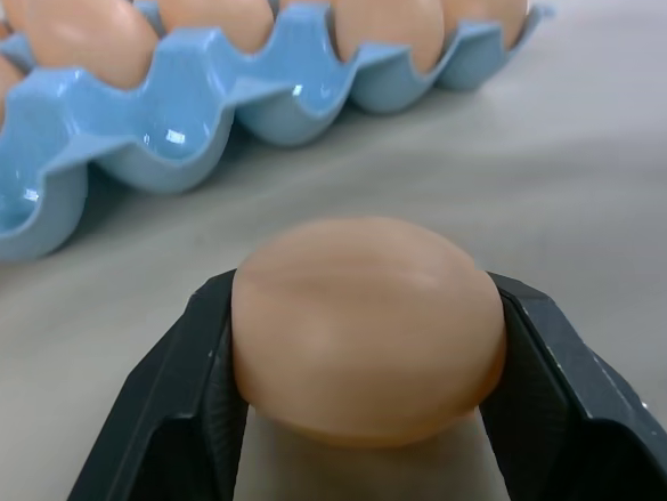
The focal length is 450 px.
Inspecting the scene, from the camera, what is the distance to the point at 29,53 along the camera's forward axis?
0.146 metres

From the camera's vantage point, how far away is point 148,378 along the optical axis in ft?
0.205

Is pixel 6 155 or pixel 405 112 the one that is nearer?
pixel 6 155

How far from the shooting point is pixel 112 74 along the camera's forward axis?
0.469 ft

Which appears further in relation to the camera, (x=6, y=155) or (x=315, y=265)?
(x=6, y=155)

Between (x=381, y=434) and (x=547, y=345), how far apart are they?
28 mm

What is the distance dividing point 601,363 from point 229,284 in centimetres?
6.1

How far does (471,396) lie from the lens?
2.74 inches

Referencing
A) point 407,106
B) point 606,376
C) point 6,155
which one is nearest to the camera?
point 606,376

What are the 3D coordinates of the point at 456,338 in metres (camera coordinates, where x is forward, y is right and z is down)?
(0.068, 0.019, 0.013)

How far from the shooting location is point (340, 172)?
156 millimetres

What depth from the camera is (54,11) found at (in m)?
0.138

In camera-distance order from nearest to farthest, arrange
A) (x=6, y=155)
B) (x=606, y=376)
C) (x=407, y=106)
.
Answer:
(x=606, y=376) < (x=6, y=155) < (x=407, y=106)

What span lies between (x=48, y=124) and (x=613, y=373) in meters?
0.140

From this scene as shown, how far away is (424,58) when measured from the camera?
0.511 ft

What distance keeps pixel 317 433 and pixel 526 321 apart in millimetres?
37

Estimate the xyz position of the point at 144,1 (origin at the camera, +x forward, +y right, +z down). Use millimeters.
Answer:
(159, -68, -89)

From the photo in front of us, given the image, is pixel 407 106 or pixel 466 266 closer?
pixel 466 266

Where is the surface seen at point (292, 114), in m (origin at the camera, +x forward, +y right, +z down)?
(0.146, -0.013, -0.044)

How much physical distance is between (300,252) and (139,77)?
10.7cm

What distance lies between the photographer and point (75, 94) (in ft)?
0.398

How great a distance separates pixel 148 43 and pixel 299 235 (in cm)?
10.9

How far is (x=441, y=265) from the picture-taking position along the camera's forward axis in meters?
0.076
